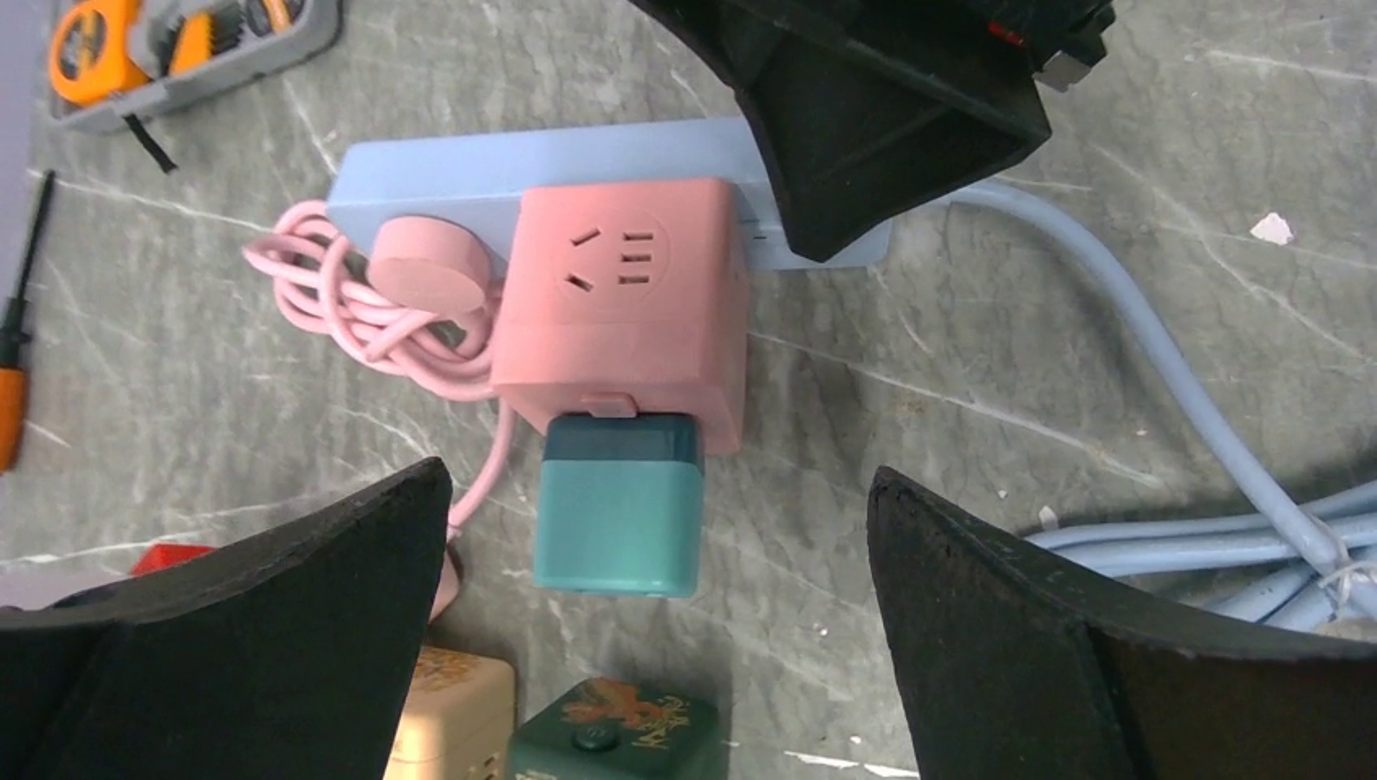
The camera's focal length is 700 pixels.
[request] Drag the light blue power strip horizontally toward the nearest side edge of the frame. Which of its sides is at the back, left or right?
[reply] right
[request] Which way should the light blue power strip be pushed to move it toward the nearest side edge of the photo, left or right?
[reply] left
